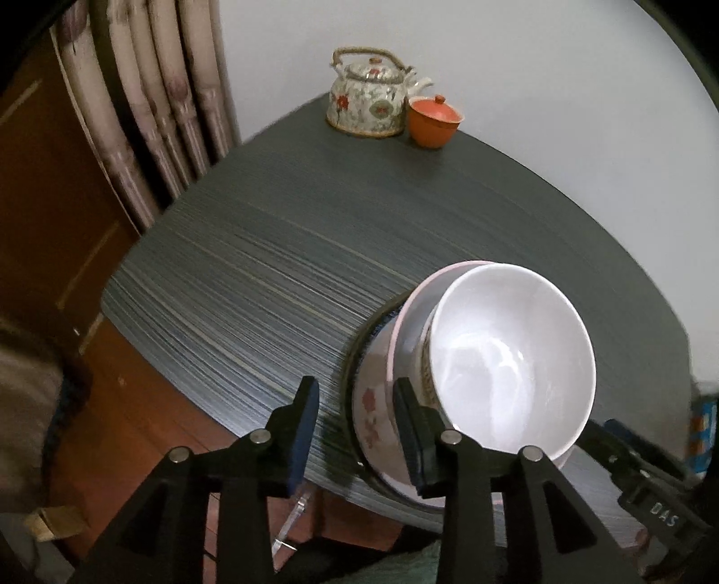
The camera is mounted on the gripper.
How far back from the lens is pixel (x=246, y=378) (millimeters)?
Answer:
226 mm
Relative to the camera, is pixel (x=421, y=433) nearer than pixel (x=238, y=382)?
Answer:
yes
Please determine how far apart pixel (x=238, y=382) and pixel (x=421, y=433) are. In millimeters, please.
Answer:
191 mm
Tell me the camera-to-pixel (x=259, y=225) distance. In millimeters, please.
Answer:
287 mm
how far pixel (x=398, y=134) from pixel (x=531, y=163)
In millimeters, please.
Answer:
267 mm
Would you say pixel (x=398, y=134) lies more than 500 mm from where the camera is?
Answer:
no
